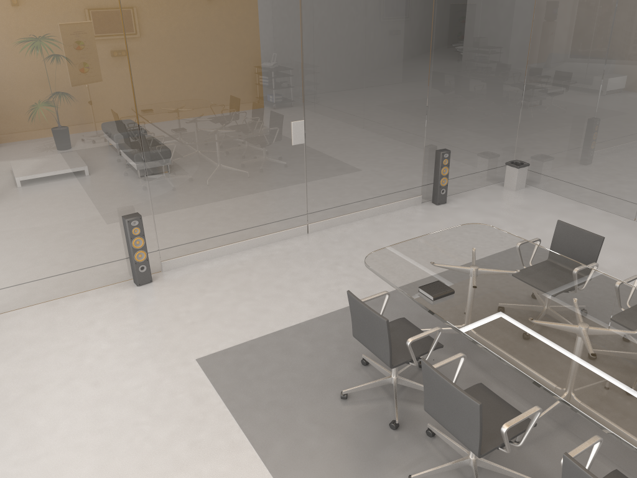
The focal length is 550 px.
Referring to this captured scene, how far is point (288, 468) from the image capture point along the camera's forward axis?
10.9 feet

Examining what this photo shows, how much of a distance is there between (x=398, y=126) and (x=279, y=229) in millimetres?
1881

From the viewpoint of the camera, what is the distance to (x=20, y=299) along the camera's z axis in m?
4.99

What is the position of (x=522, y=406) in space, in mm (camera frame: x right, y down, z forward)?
(1385, 1135, 3750)

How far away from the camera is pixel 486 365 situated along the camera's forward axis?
4.16 meters

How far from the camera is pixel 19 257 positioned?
4857 mm

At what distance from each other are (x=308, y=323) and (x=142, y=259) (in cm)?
177

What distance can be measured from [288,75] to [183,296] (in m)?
2.42

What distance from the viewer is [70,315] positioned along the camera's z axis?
490 cm

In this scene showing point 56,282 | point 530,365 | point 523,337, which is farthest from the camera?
point 56,282

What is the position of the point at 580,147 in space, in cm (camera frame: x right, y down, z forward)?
(329, -115, 694)

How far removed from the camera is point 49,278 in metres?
5.06

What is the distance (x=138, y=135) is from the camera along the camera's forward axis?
5016 mm

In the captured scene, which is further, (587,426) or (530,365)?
(587,426)

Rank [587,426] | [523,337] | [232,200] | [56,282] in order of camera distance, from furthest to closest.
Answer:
[232,200]
[56,282]
[587,426]
[523,337]

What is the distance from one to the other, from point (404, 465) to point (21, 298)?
12.2 ft

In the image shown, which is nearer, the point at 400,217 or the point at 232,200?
the point at 232,200

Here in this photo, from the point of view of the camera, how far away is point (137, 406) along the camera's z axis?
12.6 feet

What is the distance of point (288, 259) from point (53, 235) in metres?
2.26

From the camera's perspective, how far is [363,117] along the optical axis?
6234 mm

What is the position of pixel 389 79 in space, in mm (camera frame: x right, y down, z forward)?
(797, -1801, 6227)

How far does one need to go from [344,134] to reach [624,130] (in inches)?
129

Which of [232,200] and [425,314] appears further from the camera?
[232,200]
